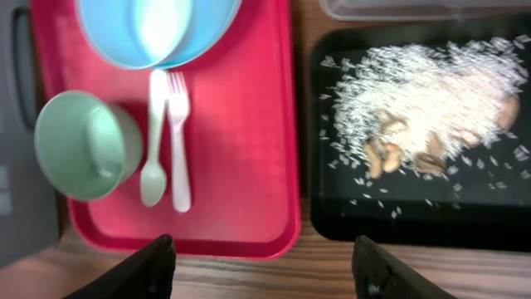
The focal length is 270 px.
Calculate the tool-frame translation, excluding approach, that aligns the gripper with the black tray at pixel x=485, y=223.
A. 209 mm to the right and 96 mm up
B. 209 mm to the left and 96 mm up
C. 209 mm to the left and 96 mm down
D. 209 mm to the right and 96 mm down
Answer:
D
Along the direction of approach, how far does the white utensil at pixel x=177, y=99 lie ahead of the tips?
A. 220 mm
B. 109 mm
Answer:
A
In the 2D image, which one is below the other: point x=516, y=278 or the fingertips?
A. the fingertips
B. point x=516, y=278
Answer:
B
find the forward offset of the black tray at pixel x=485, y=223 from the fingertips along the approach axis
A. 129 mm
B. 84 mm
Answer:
A
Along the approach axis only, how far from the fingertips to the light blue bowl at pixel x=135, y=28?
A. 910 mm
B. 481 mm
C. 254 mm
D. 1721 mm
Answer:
C
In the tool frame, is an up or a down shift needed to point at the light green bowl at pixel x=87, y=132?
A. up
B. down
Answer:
B
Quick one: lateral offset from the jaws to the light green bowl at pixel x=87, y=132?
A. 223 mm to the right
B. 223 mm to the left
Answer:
B
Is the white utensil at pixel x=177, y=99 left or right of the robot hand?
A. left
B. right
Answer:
A
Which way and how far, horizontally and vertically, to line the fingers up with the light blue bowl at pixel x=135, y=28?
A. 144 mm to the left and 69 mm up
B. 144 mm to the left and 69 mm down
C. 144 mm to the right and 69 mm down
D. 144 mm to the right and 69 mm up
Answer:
A
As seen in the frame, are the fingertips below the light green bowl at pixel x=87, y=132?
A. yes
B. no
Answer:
A
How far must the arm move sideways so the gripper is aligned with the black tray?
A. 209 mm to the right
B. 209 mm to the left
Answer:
A
